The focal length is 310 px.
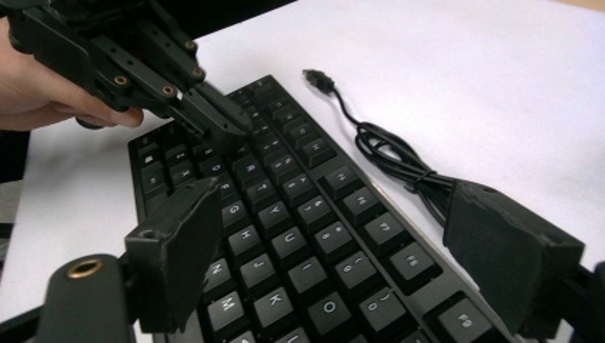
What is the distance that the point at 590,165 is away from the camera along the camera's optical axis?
171 millimetres

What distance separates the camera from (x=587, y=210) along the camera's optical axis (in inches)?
6.04

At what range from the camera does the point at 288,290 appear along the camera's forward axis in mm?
139

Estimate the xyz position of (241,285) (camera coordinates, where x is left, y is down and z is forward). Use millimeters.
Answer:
(28, 53, 145)

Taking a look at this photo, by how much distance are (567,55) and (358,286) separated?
254 millimetres

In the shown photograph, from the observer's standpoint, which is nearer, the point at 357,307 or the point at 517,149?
the point at 357,307

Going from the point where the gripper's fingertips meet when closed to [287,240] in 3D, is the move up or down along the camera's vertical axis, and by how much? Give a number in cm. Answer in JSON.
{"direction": "down", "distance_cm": 2.7}

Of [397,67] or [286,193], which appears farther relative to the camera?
[397,67]

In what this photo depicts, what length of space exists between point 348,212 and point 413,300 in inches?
1.94

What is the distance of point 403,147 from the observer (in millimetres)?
191

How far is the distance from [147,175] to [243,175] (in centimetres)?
7.1

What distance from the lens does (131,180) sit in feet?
0.759

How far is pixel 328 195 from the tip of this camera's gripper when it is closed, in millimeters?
56

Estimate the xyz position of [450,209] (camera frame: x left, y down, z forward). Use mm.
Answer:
(-44, 11, 92)

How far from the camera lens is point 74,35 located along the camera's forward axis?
15.9 cm

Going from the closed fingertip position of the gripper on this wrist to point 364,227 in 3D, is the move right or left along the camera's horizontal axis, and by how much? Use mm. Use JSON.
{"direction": "right", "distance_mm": 20}

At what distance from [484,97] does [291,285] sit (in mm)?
192

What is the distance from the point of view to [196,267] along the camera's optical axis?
0.076 meters

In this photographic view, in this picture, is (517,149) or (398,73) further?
(398,73)

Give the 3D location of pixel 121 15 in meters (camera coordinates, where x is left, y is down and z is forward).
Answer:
(0.106, -0.092, 0.181)

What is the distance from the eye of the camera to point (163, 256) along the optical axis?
6.2 centimetres

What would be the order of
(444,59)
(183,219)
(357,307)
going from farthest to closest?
(444,59)
(357,307)
(183,219)

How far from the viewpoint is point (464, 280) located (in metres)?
0.124

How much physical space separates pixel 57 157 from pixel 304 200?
24.0cm

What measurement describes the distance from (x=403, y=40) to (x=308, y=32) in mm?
106

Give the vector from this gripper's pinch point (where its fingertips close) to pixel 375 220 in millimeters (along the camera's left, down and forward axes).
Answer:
(-26, 17, 34)

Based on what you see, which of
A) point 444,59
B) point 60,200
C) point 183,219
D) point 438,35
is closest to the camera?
point 183,219
